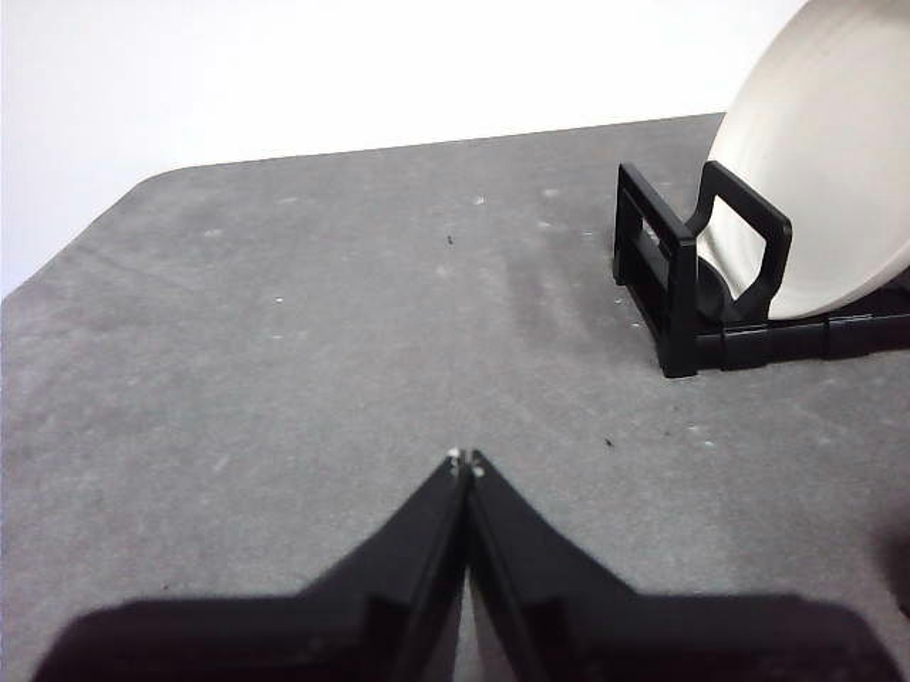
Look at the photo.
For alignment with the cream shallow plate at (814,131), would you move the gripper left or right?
Right, no doubt.
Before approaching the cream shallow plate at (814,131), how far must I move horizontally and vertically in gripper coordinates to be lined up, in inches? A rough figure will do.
Move 8in right and 2in up.
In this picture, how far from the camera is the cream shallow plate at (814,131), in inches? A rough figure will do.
About 15in from the camera.
